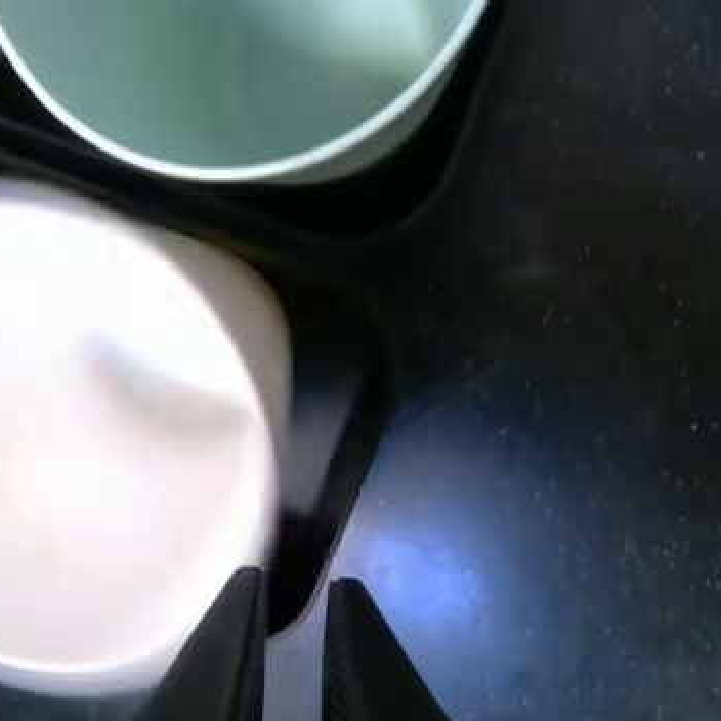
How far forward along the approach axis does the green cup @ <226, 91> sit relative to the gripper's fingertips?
Approximately 9.9cm.
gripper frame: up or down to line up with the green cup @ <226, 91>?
Go up.
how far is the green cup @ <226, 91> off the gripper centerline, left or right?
About 1.8cm left.
